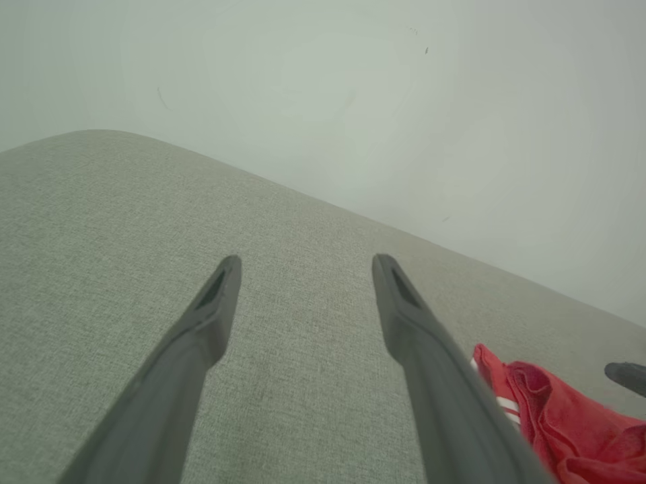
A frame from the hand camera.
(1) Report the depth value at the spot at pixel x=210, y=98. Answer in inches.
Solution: roughly 21.7 in
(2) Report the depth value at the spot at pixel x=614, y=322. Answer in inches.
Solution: roughly 19.7 in
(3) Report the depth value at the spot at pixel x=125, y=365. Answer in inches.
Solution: roughly 6.5 in
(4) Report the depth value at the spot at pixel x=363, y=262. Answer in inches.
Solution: roughly 13.4 in
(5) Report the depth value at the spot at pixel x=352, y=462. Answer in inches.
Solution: roughly 6.8 in
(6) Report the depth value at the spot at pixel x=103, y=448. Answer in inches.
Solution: roughly 1.8 in
